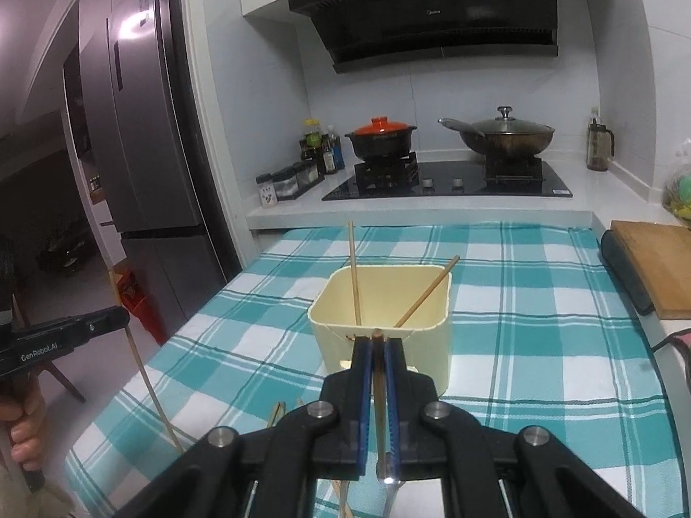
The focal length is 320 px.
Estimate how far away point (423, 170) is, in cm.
111.4
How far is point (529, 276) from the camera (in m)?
0.56
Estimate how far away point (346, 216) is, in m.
0.88
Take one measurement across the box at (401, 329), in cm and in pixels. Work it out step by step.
Real size ≈ 15.2 cm
Opposite edges: (312, 329), (451, 329)
Size in the image = 451 − 312 = 139 px
